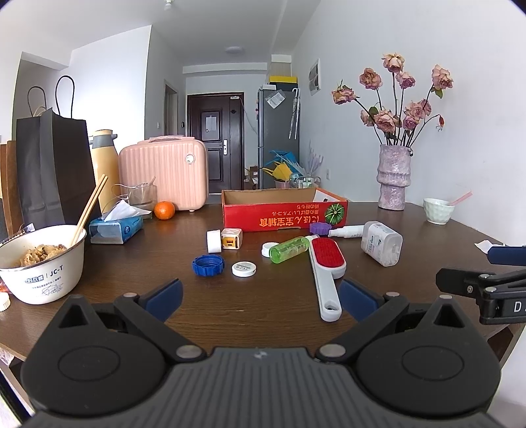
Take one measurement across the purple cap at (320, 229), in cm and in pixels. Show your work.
Actual span: about 5.0 cm
Endpoints: (309, 228), (330, 230)
Apparent span = sqrt((330 - 309)^2 + (230 - 228)^2) = 21 px
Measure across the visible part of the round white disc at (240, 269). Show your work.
Actual span: about 4.1 cm
Endpoints: (231, 269), (256, 269)
Apparent span = 256 - 231 = 25 px
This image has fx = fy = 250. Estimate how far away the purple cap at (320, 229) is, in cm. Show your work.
Distance = focal length * actual span / apparent span = 250 * 5.0 / 21 = 59.5 cm
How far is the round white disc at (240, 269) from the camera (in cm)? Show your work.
Distance = focal length * actual span / apparent span = 250 * 4.1 / 25 = 41.0 cm
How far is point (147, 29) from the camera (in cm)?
219.6
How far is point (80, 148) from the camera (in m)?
0.49
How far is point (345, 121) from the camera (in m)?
1.73
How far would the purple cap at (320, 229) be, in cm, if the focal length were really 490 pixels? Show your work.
Distance = focal length * actual span / apparent span = 490 * 5.0 / 21 = 116.7 cm
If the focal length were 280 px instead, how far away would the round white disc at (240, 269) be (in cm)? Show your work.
Distance = focal length * actual span / apparent span = 280 * 4.1 / 25 = 45.9 cm
